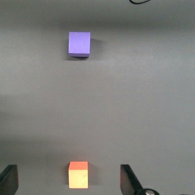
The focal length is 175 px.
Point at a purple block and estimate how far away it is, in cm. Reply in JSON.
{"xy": [80, 44], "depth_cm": 50.5}
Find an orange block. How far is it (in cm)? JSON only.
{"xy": [79, 174], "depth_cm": 55.3}
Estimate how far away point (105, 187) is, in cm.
61.2
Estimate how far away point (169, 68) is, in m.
0.553
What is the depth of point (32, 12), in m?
0.553
